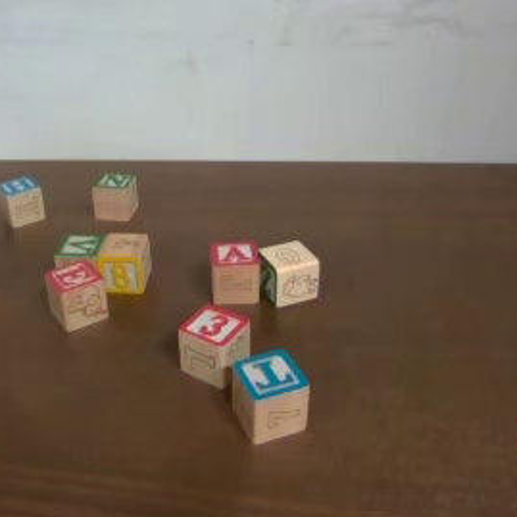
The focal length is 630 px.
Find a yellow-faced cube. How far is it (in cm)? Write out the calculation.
Position in the image: (123, 264)
Edges: (124, 233), (124, 293)
Span in pixels = 293 − 233 = 60 px
Actual span ≈ 4.1 cm
Depth = focal length × actual span ÷ span in pixels = 630 × 4.1 ÷ 60 = 43.0 cm
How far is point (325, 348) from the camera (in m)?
0.372
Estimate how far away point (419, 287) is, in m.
0.423
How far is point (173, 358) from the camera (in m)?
0.373
